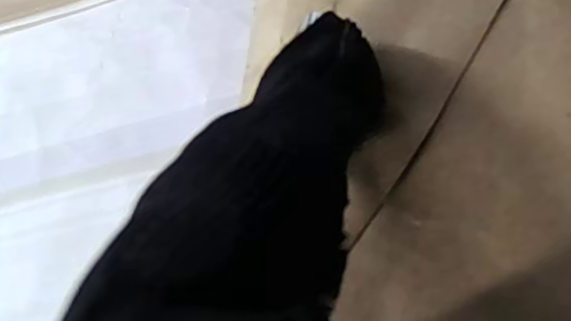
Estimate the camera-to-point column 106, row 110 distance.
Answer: 67.5cm
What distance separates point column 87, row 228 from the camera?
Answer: 62.4cm
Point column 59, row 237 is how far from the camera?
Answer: 63.9cm
